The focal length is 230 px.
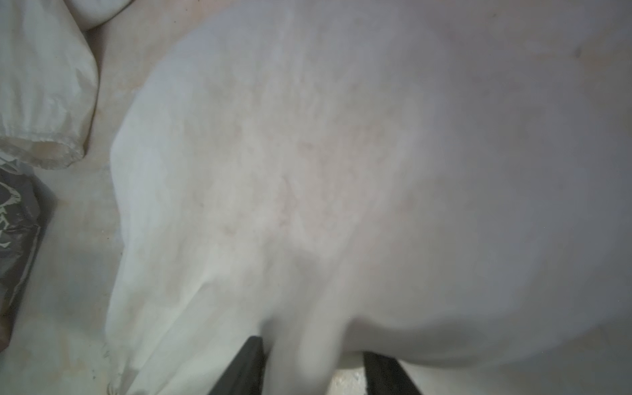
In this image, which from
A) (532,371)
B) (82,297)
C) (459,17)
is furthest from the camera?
(82,297)

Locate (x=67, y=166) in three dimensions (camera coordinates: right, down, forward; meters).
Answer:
(-0.313, -0.036, 0.281)

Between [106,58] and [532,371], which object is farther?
[106,58]

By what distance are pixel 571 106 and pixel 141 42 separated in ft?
1.11

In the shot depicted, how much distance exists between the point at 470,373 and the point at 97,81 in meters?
0.42

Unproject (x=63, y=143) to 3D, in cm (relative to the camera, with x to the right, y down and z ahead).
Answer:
(-28.5, -5.7, 25.3)

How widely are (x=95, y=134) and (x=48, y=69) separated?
0.07m

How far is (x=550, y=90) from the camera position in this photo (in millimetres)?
104

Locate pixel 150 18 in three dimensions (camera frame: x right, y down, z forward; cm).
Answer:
(-16.7, -16.8, 23.5)

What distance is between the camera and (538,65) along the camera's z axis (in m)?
0.11

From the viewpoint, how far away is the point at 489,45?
4.55 inches

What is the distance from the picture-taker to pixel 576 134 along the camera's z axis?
0.10 meters

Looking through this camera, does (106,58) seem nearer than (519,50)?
No

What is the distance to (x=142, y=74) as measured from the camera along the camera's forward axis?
231mm

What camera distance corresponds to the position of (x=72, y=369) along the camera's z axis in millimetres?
236

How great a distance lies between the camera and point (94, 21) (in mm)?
265

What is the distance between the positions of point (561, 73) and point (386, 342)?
135mm

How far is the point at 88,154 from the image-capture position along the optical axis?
0.26 m

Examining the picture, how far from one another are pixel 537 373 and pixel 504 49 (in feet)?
0.45

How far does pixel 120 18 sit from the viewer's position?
25.9 cm

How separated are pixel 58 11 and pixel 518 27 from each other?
38.7 centimetres

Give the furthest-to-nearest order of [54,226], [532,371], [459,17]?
[54,226] → [459,17] → [532,371]

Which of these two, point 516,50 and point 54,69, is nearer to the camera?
point 516,50
